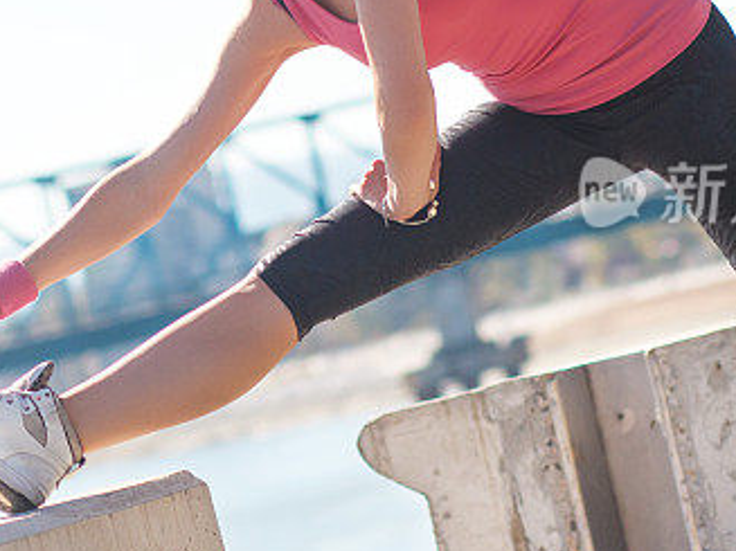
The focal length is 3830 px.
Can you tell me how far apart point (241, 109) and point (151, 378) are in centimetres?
72

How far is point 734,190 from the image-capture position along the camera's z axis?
208 inches

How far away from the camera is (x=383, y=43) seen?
15.6ft

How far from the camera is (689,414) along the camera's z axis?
7.69m

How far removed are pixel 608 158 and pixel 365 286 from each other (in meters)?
0.43

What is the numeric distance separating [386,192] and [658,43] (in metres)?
0.43

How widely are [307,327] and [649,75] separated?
613 millimetres

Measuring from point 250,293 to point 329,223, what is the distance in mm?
157

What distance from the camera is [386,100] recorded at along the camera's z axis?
189 inches

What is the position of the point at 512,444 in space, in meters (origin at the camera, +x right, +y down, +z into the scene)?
(0.30, 0.35, 7.94)

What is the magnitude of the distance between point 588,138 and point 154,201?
750mm

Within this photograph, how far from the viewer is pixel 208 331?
5.42 m

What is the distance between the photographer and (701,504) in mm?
7683

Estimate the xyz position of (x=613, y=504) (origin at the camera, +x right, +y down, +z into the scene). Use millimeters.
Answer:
(516, 483, 8110)

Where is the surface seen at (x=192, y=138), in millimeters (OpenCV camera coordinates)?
(-270, -212, 5897)

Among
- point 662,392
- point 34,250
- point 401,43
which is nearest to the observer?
point 401,43

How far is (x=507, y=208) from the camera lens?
18.2ft

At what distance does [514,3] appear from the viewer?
16.9 ft

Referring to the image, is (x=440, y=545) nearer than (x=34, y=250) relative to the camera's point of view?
No

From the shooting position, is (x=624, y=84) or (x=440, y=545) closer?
(x=624, y=84)

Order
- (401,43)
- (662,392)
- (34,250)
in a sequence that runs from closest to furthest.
(401,43) → (34,250) → (662,392)

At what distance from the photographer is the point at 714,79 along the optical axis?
531 centimetres

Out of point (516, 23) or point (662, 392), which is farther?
point (662, 392)
